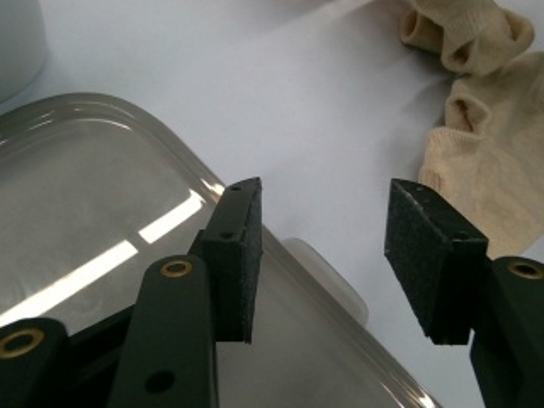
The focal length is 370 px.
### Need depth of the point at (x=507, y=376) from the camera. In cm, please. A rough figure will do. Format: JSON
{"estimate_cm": 6}

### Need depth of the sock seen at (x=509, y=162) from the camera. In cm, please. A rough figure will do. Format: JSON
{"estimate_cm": 18}

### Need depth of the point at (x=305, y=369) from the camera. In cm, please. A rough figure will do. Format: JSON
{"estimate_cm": 12}

